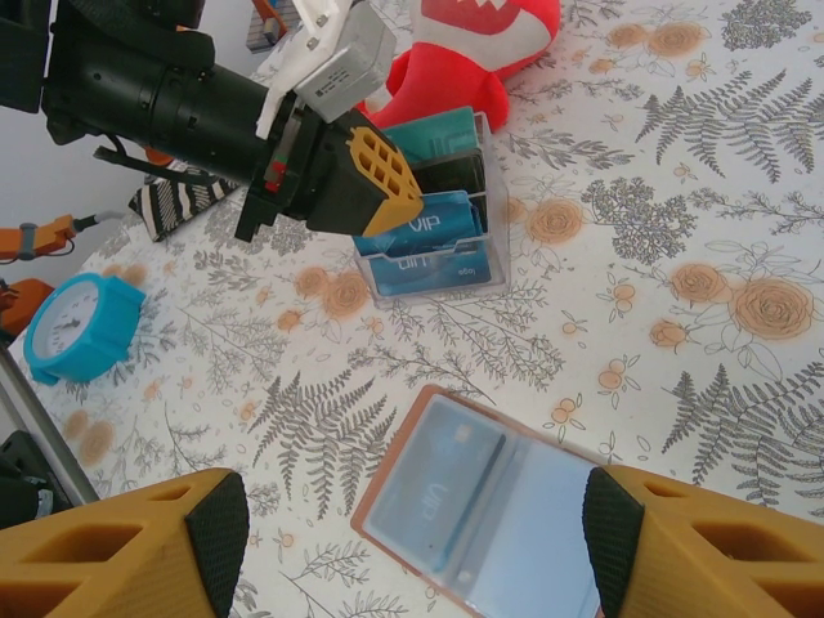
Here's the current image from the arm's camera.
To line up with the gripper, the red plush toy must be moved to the left in this image.
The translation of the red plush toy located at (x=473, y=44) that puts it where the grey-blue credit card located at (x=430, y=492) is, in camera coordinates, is 3.8cm to the left, 32.4cm down and 10.1cm back.
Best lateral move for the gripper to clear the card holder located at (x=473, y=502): left.
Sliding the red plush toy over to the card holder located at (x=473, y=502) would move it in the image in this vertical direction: down.
